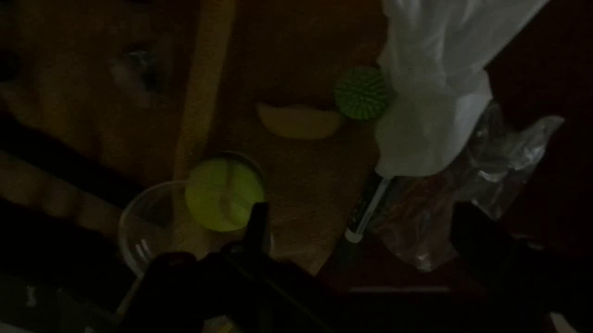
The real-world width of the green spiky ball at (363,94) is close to 0.035m.
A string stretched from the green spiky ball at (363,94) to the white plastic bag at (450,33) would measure 0.062m.
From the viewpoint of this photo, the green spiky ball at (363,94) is 0.232m away.
